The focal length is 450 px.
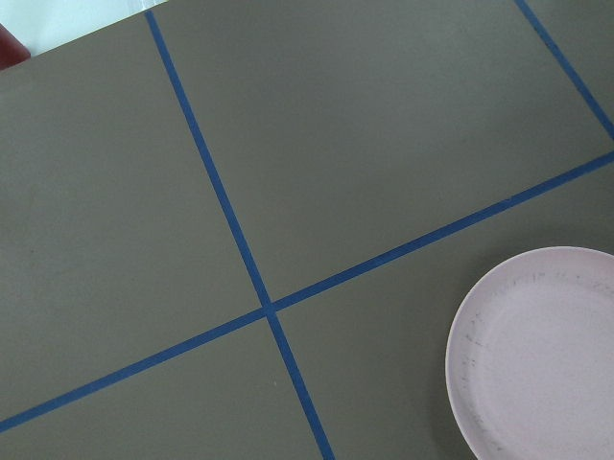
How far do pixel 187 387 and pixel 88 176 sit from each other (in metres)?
0.245

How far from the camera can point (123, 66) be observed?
50.4 cm

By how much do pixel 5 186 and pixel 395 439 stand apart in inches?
18.67

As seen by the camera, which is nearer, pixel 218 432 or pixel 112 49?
pixel 218 432

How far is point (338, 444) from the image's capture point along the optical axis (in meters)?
0.392

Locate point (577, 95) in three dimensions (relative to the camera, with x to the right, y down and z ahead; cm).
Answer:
(27.5, -14.0, 45.3)

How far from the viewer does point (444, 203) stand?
43.7 cm

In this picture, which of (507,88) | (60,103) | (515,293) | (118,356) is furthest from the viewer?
(60,103)

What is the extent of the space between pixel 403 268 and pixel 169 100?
0.309m

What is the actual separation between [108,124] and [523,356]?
1.565 ft

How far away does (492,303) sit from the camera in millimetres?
398

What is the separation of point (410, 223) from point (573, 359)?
185 millimetres

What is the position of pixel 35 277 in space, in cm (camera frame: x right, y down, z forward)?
(-27.6, 4.6, 45.3)

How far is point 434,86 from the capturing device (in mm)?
468

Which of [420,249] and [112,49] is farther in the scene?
[112,49]

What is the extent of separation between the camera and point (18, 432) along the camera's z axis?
41.7 centimetres

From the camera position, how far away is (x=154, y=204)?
461 mm

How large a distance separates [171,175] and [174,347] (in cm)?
17.5

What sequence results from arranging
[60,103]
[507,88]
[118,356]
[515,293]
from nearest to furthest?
[515,293] → [118,356] → [507,88] → [60,103]

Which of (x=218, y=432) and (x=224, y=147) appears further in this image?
(x=224, y=147)

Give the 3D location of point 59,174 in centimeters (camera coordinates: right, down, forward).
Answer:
(-26.7, -6.2, 47.9)

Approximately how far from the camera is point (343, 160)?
17.95 inches

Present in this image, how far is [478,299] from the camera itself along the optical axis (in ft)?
1.300
